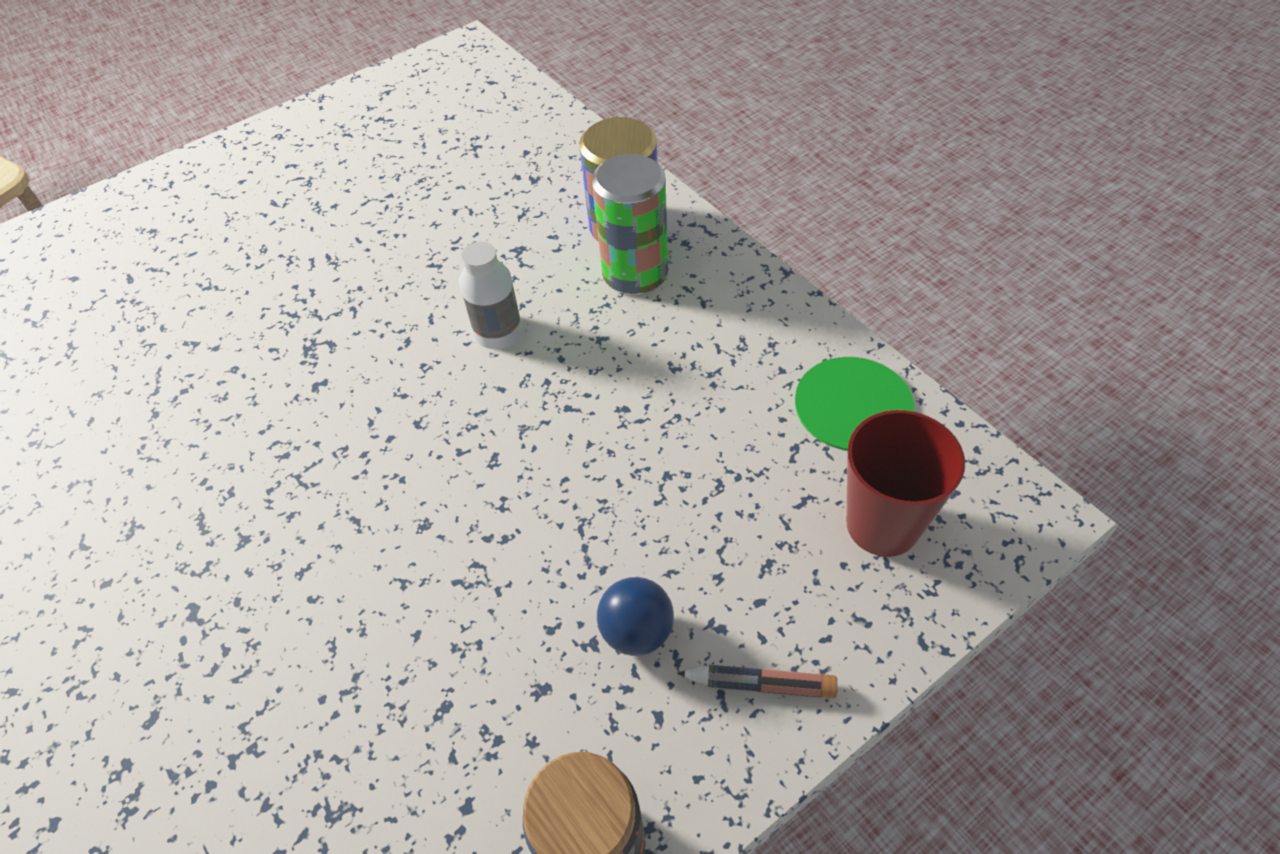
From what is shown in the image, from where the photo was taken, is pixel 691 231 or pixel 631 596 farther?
pixel 691 231

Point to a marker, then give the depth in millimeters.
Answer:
[765, 680], 649 millimeters

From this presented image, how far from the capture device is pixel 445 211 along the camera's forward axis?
984 millimetres

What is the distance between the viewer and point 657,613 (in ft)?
2.118

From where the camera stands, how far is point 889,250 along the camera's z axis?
2.119 meters

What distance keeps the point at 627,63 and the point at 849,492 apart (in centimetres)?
222.0

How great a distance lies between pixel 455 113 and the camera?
1088 millimetres

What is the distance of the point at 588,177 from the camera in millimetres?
878

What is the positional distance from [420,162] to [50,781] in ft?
2.275

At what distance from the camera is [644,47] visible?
8.711ft

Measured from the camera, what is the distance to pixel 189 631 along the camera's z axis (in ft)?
2.323

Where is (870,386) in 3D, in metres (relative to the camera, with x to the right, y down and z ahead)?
(0.205, -0.036, 0.814)

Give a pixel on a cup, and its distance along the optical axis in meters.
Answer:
[901,472], 0.723 meters

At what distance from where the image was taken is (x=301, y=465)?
796 millimetres

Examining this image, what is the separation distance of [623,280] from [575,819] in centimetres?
51.2

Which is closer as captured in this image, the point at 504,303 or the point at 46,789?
the point at 46,789

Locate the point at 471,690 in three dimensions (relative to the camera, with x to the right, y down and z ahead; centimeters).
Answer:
(-12.3, 19.3, 67.0)

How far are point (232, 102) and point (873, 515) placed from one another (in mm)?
2526

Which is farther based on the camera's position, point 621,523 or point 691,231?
point 691,231
